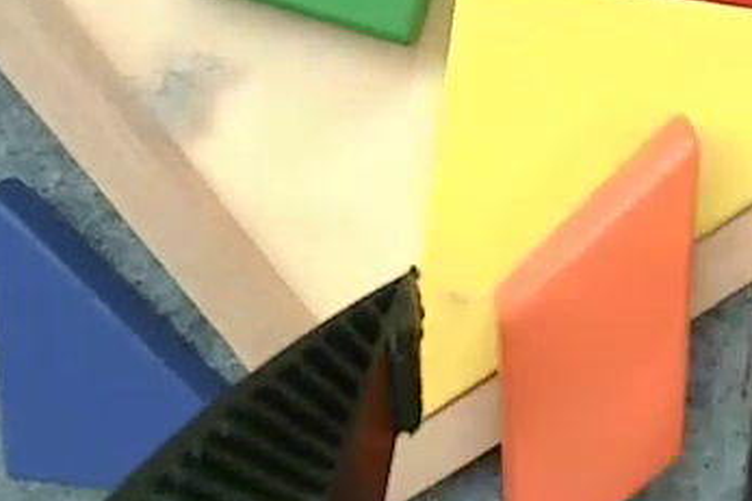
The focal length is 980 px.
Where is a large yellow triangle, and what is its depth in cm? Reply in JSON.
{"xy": [651, 107], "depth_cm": 13.0}
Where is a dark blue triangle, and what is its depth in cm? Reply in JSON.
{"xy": [74, 345], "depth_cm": 14.6}
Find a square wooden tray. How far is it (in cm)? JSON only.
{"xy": [87, 72], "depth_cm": 13.8}
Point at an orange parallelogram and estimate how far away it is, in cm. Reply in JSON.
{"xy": [597, 337], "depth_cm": 13.0}
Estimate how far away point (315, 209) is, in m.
0.145
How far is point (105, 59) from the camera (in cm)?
14.2
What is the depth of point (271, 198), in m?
0.145
